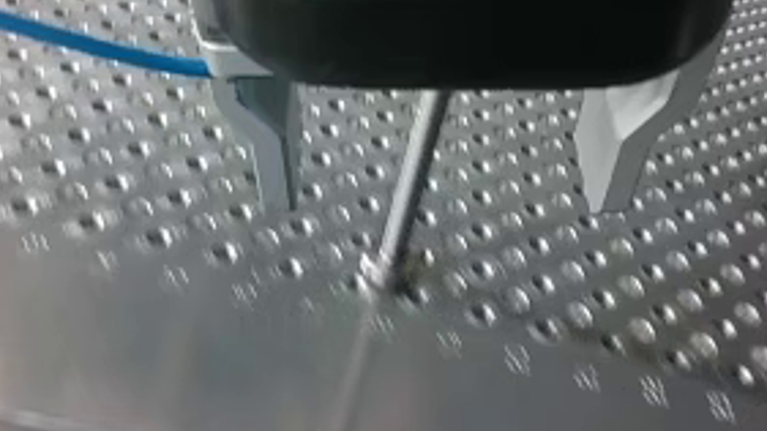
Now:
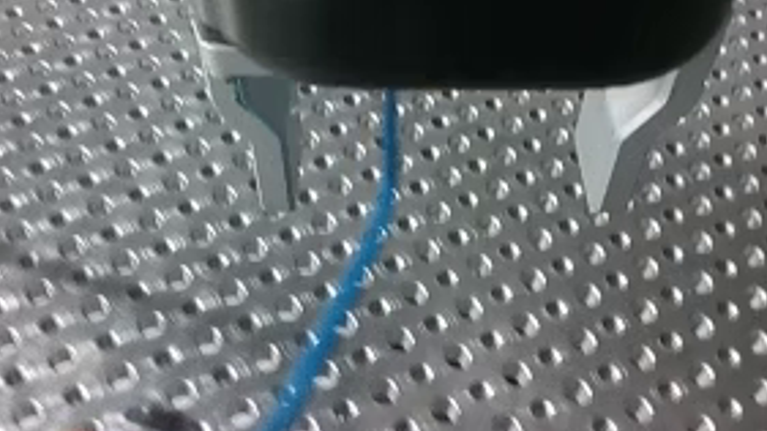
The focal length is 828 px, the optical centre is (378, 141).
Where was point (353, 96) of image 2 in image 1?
out of view
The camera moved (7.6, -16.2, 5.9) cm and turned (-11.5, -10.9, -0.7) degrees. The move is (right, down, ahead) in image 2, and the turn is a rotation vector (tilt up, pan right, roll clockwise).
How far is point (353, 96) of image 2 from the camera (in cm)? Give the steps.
Match in image 1: out of view, so can't triangulate
Estimated depth ≈ 36.4 cm
